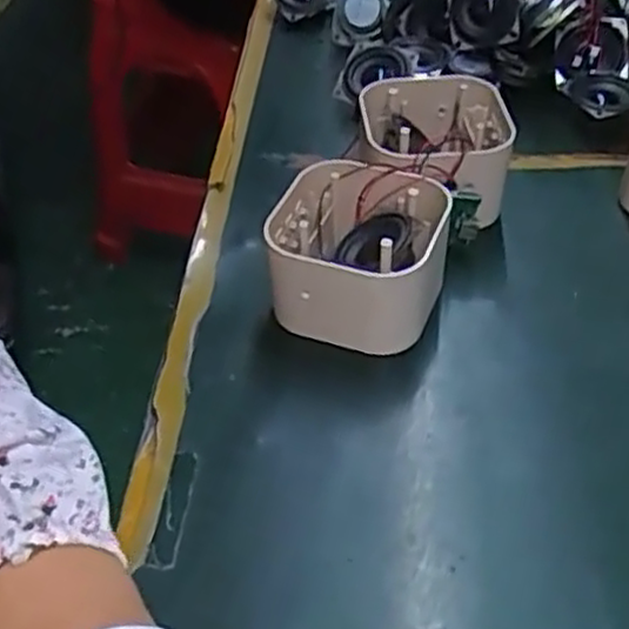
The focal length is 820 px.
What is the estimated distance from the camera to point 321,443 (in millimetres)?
405

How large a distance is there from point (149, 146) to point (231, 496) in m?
1.09

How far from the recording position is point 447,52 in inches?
25.02

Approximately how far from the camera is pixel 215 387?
1.416 ft

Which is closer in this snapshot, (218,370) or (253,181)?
(218,370)

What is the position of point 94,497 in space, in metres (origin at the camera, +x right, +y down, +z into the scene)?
(-0.094, 0.079, 0.350)

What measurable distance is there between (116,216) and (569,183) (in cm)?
110.9

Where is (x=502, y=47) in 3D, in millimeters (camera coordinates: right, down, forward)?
(139, -196, 606)

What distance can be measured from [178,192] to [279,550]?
1.09 meters

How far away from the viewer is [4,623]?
29.3 centimetres

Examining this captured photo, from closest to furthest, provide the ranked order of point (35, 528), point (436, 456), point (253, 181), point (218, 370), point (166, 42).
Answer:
1. point (35, 528)
2. point (436, 456)
3. point (218, 370)
4. point (253, 181)
5. point (166, 42)

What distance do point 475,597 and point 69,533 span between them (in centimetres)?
17.1

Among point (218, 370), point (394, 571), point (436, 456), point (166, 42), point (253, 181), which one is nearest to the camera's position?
point (394, 571)

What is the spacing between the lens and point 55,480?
0.34 metres

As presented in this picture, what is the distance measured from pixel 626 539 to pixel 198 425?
0.21 m

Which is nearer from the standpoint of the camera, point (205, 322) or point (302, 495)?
point (302, 495)

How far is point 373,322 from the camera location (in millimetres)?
427

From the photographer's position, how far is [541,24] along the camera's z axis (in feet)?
1.91

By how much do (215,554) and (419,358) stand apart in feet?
0.50

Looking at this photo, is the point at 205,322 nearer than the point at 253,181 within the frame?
Yes

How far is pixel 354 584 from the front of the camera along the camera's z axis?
352 millimetres

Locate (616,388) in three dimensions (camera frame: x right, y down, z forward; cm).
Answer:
(15.7, 3.9, 41.9)

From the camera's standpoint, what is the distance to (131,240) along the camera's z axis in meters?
1.51
